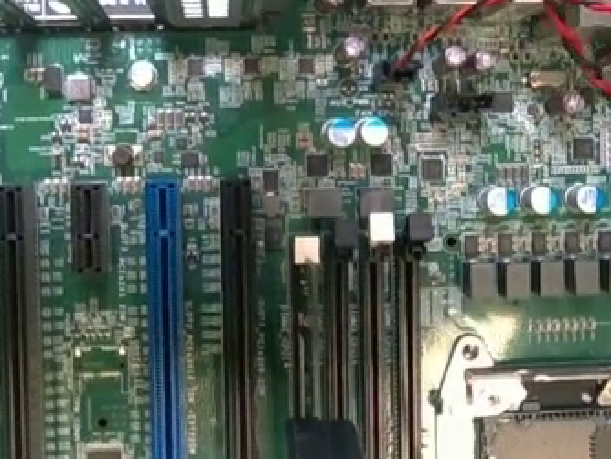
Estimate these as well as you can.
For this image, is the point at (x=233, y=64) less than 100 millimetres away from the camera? No
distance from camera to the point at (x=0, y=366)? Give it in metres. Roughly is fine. Around 0.19 metres
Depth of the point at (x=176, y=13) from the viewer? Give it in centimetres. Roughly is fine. Around 18 centimetres
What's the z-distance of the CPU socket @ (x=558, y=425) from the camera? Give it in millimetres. Around 222 millimetres
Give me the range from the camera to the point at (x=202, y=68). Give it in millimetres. Around 202 millimetres
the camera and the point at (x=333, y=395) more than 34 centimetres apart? No
